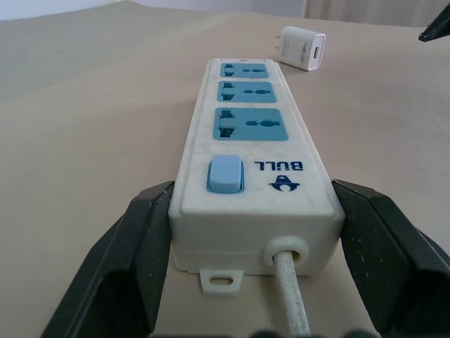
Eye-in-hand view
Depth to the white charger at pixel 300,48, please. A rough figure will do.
Estimated at 30 centimeters.

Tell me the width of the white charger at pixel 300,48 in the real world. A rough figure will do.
5 centimeters wide.

